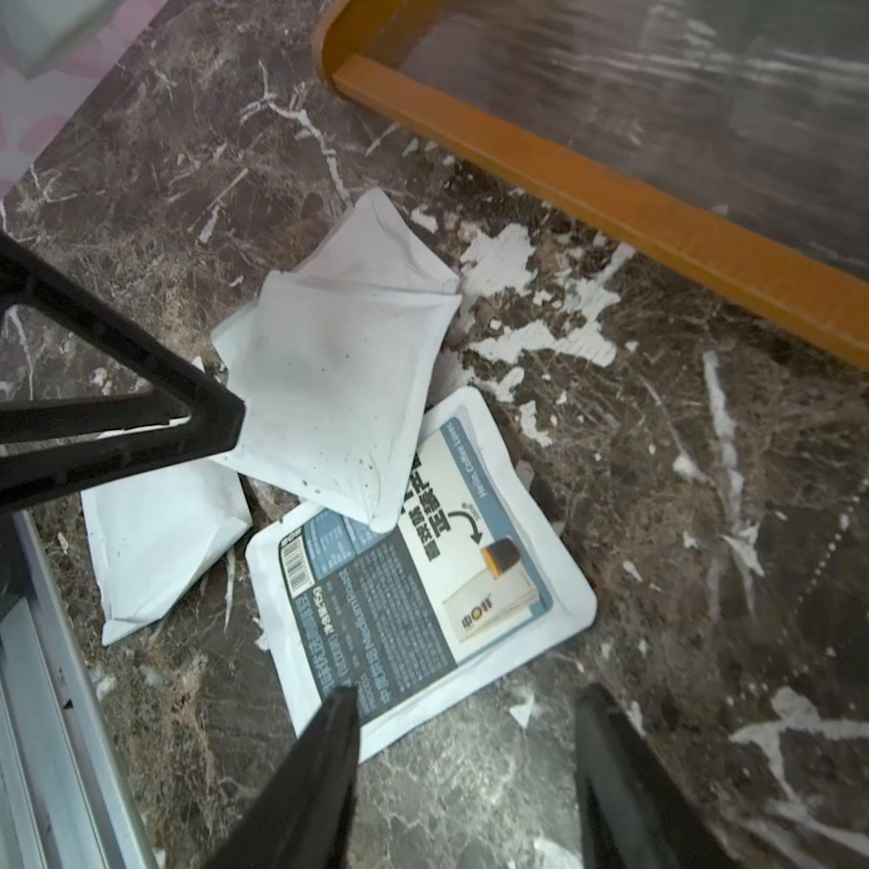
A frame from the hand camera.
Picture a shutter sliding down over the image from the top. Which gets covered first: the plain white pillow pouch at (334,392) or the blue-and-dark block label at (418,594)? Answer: The plain white pillow pouch.
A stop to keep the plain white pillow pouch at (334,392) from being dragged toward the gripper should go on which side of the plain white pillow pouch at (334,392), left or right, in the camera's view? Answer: Right.
